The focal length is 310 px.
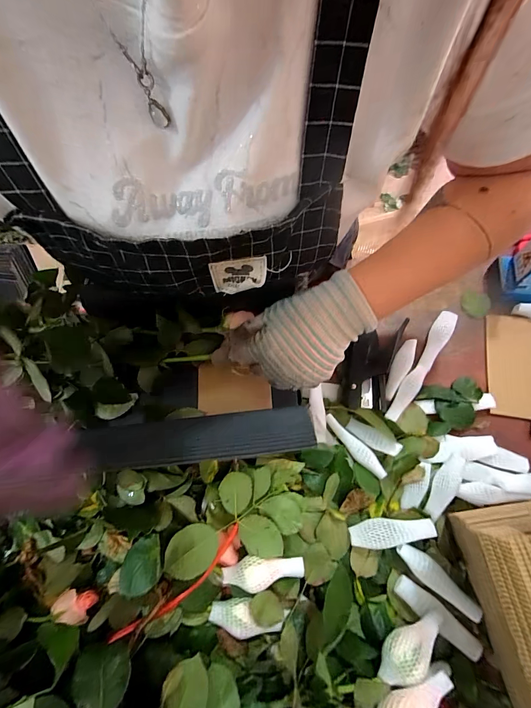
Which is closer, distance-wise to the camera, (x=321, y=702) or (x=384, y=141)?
(x=384, y=141)

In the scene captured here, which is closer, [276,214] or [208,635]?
[276,214]

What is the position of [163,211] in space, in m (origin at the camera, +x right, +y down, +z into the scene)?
(-0.068, -0.093, 0.209)

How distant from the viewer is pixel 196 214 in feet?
0.697

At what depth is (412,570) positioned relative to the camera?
324 millimetres

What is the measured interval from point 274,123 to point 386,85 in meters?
0.065

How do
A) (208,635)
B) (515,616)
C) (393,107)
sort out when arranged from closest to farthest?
(393,107), (515,616), (208,635)

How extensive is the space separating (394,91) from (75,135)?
17.7 centimetres

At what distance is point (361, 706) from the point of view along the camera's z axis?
257 millimetres

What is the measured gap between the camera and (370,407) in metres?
0.391

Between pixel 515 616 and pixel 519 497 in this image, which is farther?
pixel 519 497

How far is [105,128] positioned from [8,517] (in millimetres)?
407

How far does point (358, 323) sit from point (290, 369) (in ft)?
0.233

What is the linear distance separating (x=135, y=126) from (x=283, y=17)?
8.9 centimetres

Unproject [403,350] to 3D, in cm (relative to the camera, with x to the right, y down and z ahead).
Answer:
(18.3, -0.2, 42.6)

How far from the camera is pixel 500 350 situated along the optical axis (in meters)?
0.430

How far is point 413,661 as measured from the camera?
0.265 m

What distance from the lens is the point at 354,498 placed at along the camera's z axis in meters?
0.350

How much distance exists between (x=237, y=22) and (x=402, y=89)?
93 mm

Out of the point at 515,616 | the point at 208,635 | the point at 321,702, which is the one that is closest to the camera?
the point at 515,616

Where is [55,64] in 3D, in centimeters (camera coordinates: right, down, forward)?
(-10.0, -13.7, 15.3)

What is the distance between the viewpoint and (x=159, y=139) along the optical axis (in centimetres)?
18.2

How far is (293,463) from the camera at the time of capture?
34.3 centimetres
